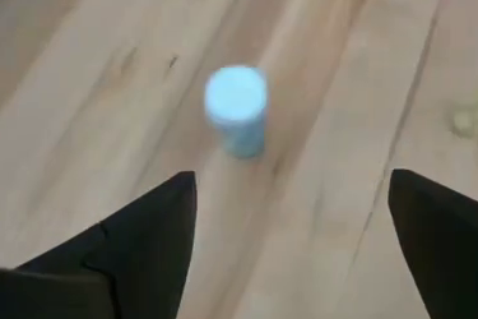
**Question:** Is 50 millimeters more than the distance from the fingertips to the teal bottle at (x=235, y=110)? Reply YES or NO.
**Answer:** NO

